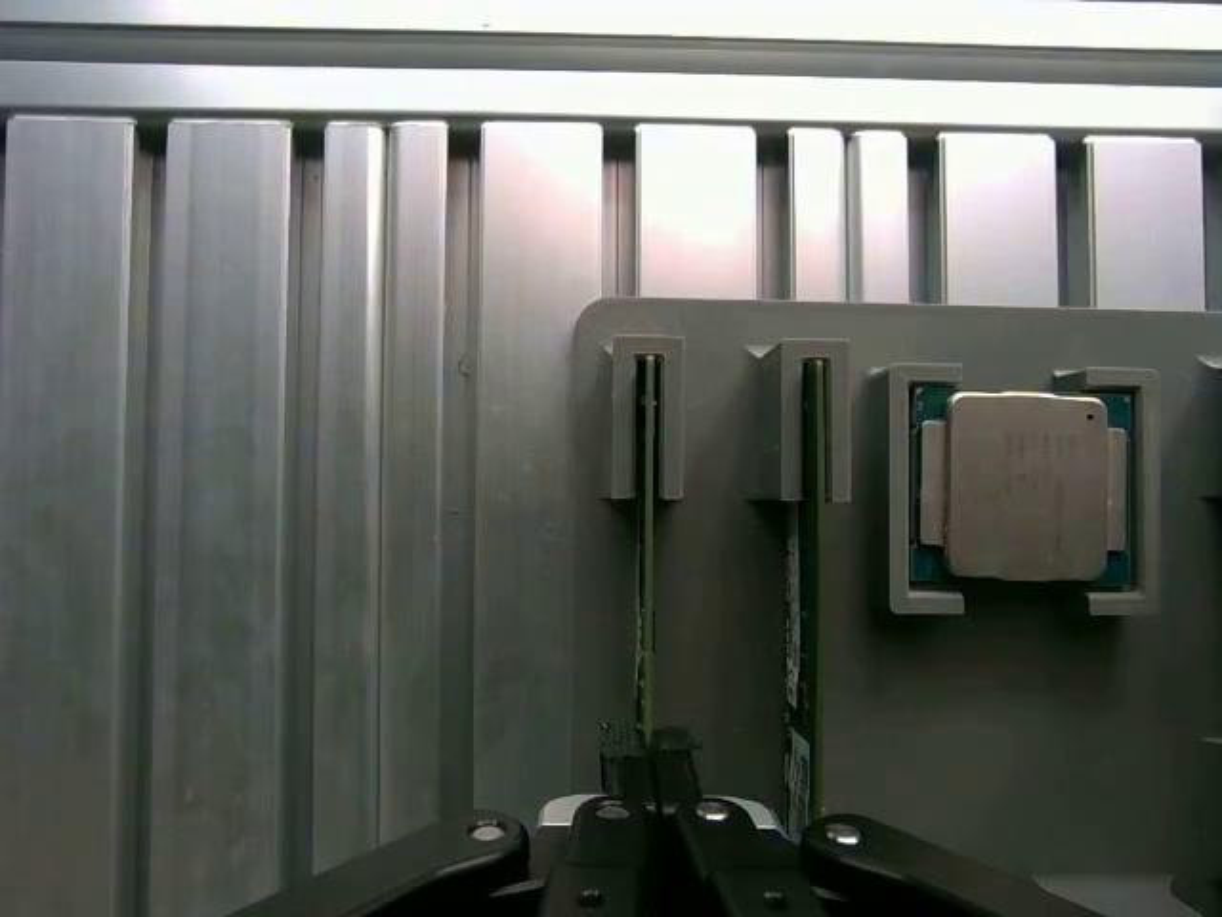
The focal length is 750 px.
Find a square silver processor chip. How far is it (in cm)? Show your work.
Location: (1024, 449)
Edges: (1027, 394), (1027, 579)
Size in the image = 579 - 394 = 185 px
True size ≈ 4.2 cm
Depth = focal length * true size / size in the image = 750 * 4.2 / 185 = 17.0 cm
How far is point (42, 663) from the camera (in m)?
0.18
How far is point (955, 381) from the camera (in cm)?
17.3
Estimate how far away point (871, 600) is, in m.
0.18
